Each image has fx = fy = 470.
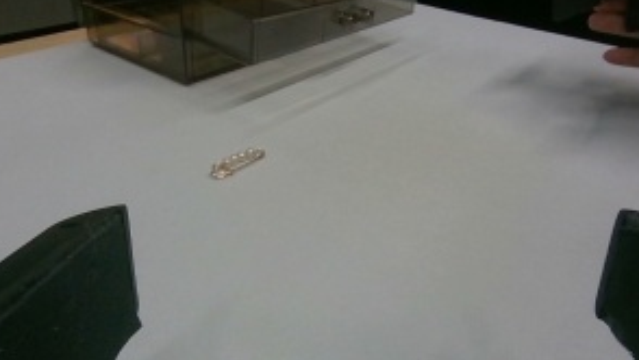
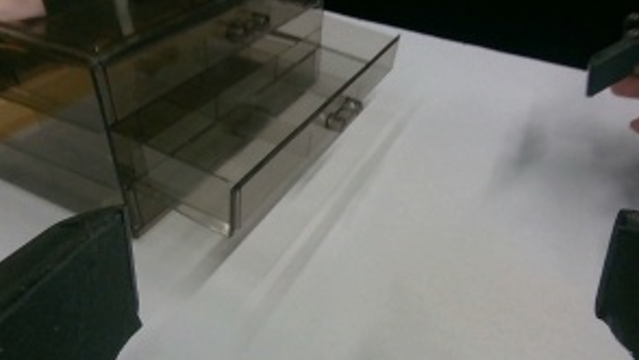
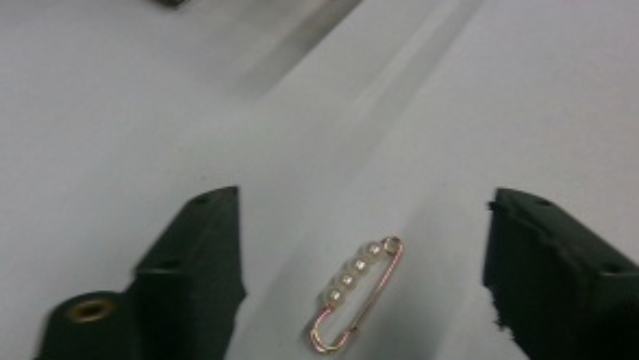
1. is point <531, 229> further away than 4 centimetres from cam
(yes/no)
Yes
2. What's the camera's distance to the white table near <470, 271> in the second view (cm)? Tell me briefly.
26.6 centimetres.
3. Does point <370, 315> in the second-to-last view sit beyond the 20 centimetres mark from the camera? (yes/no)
Yes
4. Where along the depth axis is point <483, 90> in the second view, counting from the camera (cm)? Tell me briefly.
About 44.8 centimetres from the camera.
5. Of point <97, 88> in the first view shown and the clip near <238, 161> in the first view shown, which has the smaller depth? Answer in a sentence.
It looks like the clip near <238, 161> in the first view shown is nearer.
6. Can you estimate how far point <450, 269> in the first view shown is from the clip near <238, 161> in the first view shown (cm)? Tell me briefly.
Approximately 13.9 centimetres.
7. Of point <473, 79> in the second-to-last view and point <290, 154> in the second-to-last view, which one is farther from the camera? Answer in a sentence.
Point <473, 79> in the second-to-last view is the farther one.
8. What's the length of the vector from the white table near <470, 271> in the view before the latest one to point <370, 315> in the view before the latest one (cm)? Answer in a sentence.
The distance is about 6.9 centimetres.
